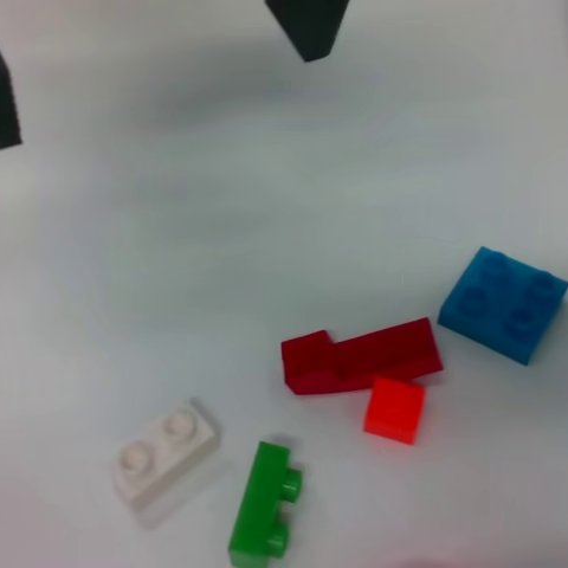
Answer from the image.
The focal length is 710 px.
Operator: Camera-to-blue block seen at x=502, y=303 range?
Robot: approx. 234 millimetres
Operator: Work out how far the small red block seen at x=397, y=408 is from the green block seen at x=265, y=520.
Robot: approx. 53 millimetres
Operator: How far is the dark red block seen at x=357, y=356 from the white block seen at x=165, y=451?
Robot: approx. 66 millimetres
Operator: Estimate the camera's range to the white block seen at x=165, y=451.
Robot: approx. 216 millimetres
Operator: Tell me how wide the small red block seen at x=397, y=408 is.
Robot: approx. 16 millimetres
